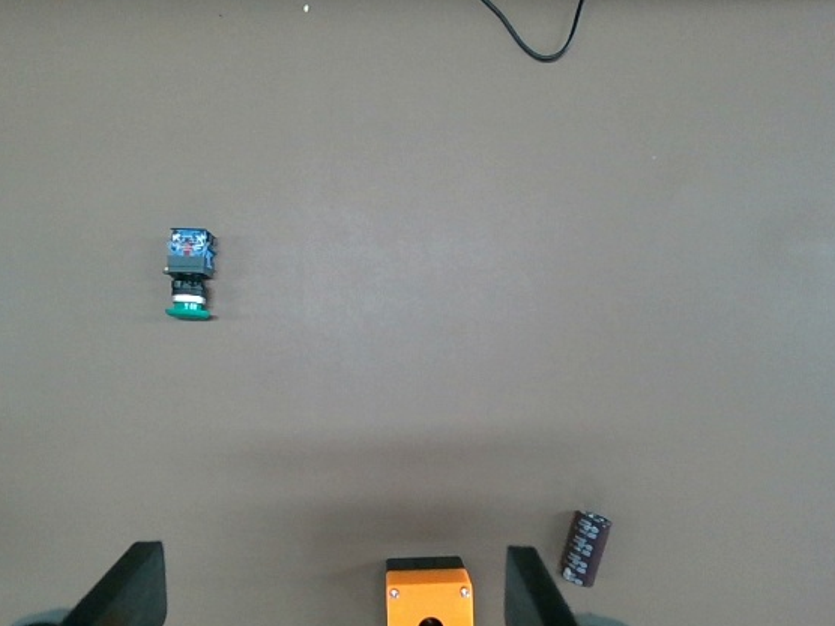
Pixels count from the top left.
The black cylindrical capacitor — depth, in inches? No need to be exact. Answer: 21 inches
